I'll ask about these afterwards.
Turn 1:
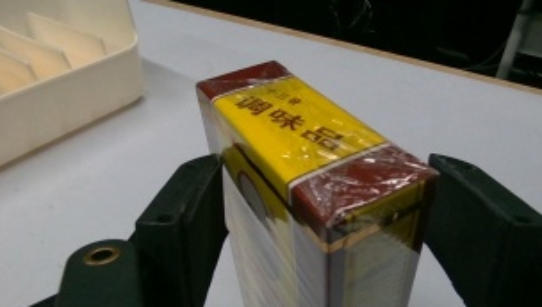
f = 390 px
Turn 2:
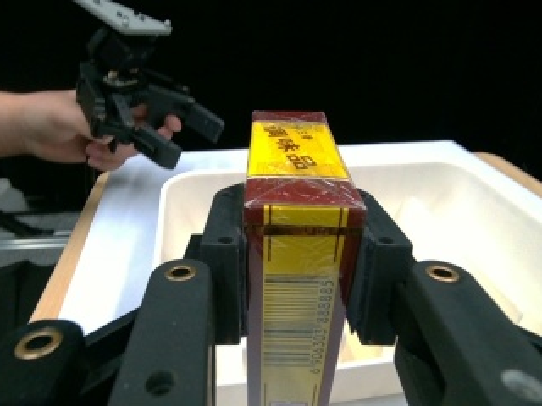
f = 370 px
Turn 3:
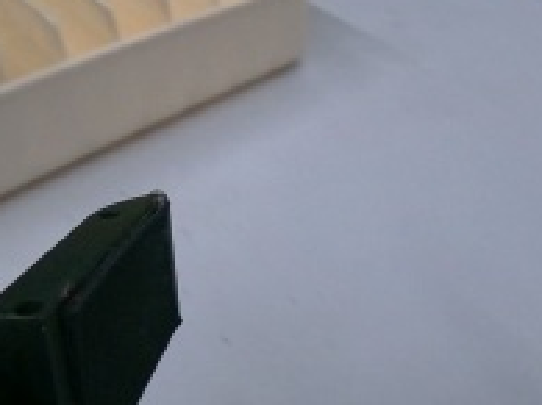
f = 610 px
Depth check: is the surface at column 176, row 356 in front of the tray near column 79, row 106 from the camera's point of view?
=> Yes.
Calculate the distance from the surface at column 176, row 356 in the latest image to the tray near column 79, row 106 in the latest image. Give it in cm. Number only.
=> 11.1
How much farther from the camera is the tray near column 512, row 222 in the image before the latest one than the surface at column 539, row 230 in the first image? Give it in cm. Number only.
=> 18.6
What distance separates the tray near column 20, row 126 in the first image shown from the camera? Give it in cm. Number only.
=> 27.4
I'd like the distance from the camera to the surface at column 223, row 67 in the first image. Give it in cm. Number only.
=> 39.9
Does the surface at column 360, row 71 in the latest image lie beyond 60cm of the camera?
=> No.
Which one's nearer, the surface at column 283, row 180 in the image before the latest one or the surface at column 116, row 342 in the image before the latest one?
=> surface at column 116, row 342 in the image before the latest one
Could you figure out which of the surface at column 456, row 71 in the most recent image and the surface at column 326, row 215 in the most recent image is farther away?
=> surface at column 456, row 71 in the most recent image
